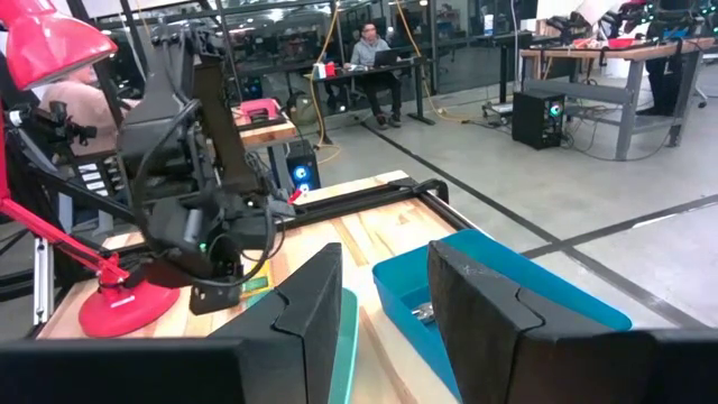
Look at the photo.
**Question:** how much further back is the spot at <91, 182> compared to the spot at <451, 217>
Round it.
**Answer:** 0.9m

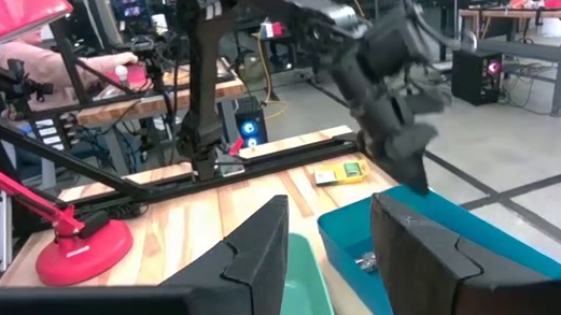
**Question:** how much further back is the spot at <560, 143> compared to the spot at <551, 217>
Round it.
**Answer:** 0.7m

